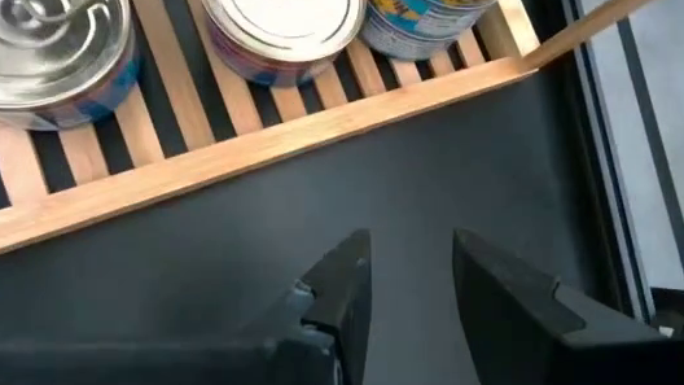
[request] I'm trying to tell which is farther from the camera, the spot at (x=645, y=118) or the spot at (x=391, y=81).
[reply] The spot at (x=645, y=118) is more distant.
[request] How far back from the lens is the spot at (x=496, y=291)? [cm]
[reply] Around 7.3 cm.
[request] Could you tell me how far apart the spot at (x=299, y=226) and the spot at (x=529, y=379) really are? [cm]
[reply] ~19.0 cm
